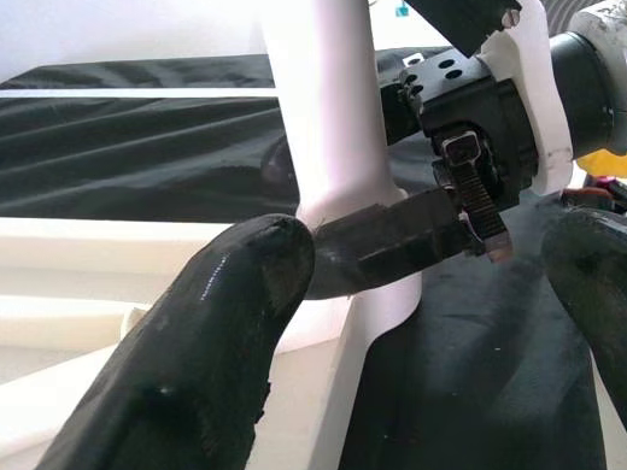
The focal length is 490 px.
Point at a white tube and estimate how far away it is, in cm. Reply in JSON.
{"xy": [316, 21], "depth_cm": 15.8}
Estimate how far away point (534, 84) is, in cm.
15.8
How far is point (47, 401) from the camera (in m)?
0.177
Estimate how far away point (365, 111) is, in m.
0.175
